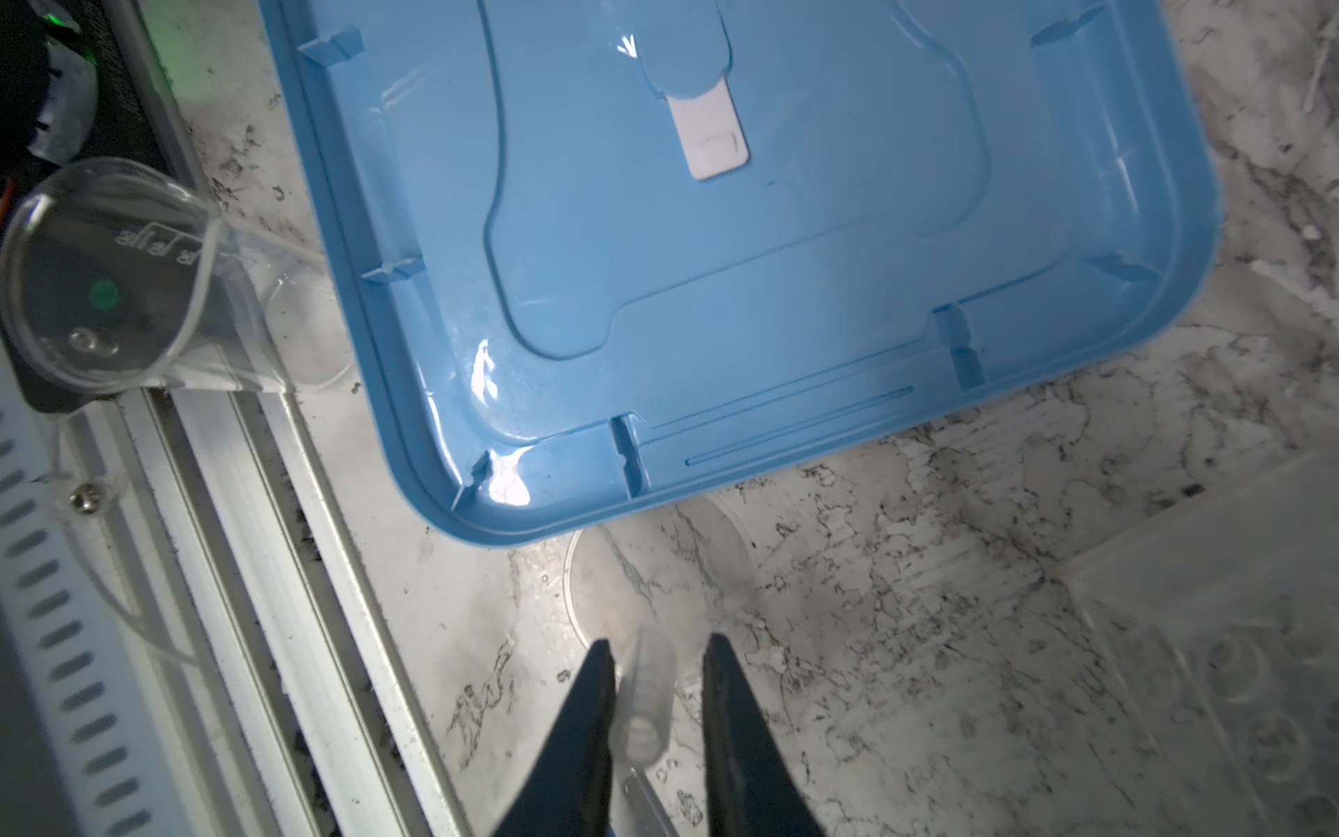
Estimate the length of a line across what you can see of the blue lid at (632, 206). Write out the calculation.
Real span ~ 24.8 cm
Opposite edges: (338, 286), (1175, 60)
Span in the image = sqrt((1175 - 338)**2 + (286 - 60)**2) = 867 px
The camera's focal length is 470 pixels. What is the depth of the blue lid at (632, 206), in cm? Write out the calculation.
Depth = focal length * real span / span in the image = 470 * 24.8 / 867 = 13.4 cm
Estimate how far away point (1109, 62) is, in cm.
13.7
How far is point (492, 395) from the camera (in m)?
0.152
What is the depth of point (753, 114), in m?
0.147
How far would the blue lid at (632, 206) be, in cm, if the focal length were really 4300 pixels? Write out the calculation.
Depth = focal length * real span / span in the image = 4300 * 24.8 / 867 = 123.0 cm
